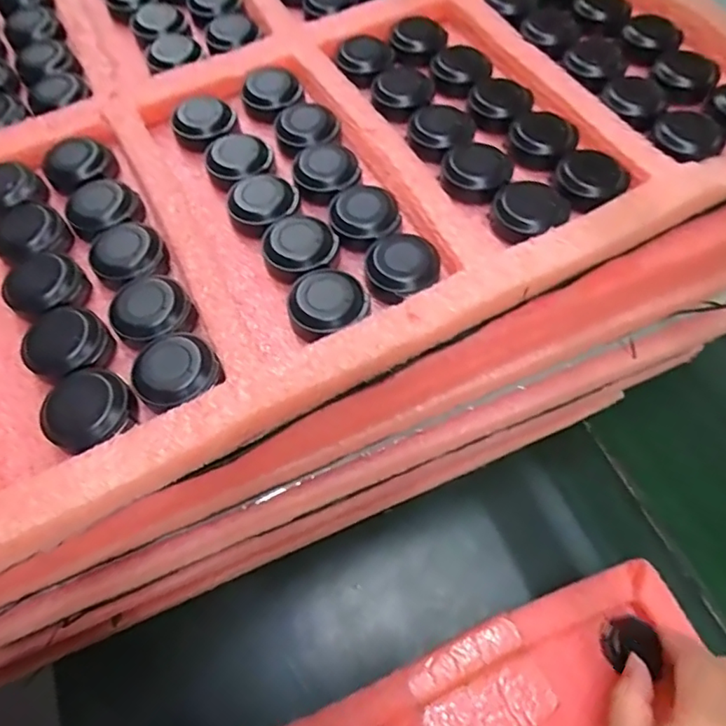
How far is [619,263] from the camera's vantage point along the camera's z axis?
23.3cm

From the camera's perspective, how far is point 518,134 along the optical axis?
24.7 cm

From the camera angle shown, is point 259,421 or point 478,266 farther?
point 478,266

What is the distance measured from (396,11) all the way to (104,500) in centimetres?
27.9

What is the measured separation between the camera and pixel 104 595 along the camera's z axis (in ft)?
0.85

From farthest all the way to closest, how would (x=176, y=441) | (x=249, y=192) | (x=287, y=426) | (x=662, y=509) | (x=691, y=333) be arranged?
(x=662, y=509)
(x=691, y=333)
(x=249, y=192)
(x=287, y=426)
(x=176, y=441)

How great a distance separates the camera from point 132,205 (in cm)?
23.3

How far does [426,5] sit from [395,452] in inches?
9.42

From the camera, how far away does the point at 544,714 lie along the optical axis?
321mm

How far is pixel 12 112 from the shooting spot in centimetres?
25.5

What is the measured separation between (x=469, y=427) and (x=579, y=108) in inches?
6.27

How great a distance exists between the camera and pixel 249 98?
0.860 feet

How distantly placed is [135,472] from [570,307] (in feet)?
0.60

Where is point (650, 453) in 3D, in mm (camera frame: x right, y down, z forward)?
(208, 65, 393)

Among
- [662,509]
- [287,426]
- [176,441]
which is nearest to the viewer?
[176,441]

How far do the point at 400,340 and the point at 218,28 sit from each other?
0.21 m

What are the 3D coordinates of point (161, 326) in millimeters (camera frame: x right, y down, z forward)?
(-75, -14, 203)

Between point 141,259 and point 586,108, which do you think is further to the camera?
point 586,108

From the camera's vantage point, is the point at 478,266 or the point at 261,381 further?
the point at 478,266

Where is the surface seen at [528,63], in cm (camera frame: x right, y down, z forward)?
(8.1, -14.7, 26.7)

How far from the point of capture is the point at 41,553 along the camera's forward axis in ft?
0.59

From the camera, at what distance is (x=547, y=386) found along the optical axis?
11.34 inches

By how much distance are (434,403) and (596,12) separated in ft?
0.75
